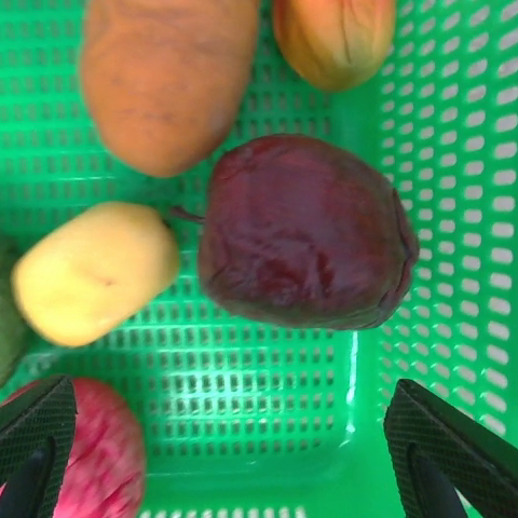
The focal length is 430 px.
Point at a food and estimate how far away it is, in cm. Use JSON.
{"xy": [164, 65], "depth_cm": 12.7}
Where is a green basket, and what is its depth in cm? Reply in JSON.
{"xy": [260, 416], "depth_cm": 20.6}
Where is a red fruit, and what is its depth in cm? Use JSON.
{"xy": [105, 474], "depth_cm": 15.3}
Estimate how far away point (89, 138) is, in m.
0.192
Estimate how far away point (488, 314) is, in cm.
12.6
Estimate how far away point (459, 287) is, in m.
0.138
